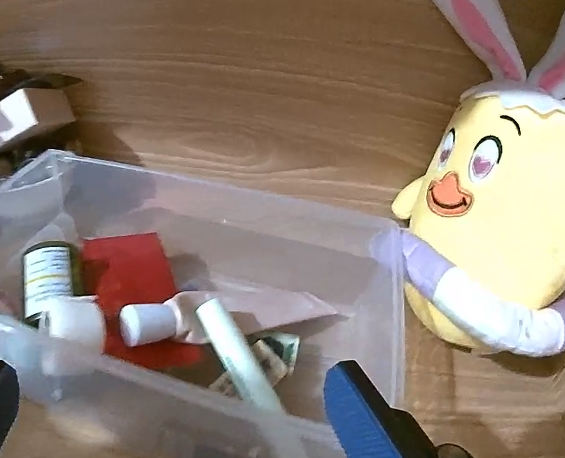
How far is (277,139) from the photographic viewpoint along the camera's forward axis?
0.365 m

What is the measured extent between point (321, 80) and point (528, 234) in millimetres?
198

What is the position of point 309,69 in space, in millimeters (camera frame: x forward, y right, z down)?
(330, 27, -126)

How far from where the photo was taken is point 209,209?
0.960 feet

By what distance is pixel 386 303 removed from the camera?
23.2 cm

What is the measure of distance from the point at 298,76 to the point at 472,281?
0.205 m

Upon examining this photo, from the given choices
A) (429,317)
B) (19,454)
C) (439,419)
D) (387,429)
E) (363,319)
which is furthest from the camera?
(363,319)

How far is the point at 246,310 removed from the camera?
0.258m

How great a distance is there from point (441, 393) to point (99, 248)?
25.0cm

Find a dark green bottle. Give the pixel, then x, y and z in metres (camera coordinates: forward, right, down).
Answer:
(47, 279), at (0.216, -0.131, 0.028)

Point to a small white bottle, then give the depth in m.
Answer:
(148, 324), 0.205 m

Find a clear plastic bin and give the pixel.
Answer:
(379, 335)

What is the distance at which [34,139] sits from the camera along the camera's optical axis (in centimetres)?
32.1

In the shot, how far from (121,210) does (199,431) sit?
0.633 feet

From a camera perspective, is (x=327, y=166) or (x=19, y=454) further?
(x=327, y=166)

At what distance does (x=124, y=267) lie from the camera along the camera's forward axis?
0.860 ft

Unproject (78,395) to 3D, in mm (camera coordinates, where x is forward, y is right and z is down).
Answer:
(178, -94, 80)

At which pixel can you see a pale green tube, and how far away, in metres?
(239, 362), 0.212 metres

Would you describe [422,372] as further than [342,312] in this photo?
No

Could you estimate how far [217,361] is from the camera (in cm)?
22.5

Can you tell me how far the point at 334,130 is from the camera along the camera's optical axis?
0.357 meters
